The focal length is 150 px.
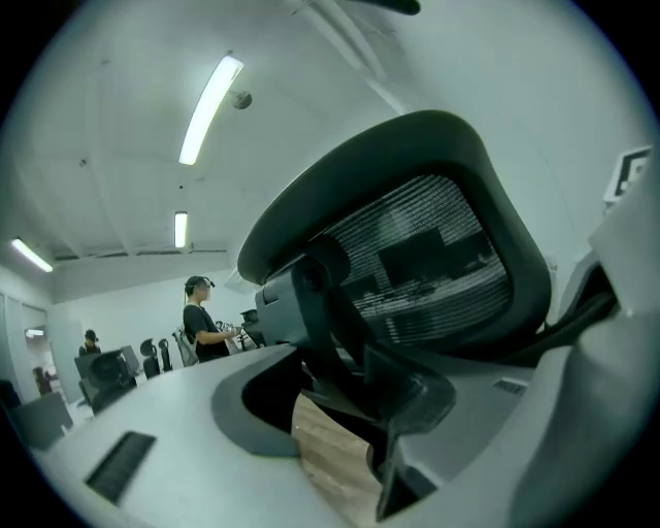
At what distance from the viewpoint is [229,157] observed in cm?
180.4

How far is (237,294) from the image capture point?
4.05 m

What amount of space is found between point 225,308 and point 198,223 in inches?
89.63

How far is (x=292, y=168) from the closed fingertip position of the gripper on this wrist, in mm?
2800

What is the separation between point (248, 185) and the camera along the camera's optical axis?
246.8 centimetres

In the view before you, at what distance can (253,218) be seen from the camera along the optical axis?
123.64 inches

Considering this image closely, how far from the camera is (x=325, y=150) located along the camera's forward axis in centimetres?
192.7

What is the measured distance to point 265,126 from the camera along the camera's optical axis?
1608mm

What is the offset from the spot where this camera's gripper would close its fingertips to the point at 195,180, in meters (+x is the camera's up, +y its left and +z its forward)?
(1.375, 2.188, 1.742)

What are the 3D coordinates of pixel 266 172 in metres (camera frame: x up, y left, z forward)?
(1.586, 1.131, 2.389)

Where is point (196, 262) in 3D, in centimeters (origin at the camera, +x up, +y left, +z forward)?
(1.5, 367.1, 346.5)

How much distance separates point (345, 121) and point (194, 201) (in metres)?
2.89

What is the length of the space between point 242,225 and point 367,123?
10.928 feet

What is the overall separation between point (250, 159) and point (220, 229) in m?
2.09

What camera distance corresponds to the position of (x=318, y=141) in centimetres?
195.7

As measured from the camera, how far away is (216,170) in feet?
6.22

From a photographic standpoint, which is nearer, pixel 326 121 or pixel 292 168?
pixel 326 121

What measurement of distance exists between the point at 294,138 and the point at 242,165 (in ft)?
3.02

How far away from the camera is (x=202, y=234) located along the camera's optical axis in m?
3.14

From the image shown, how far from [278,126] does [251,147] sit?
1.706ft

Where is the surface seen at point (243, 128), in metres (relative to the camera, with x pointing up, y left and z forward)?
(1.778, 1.149, 1.503)
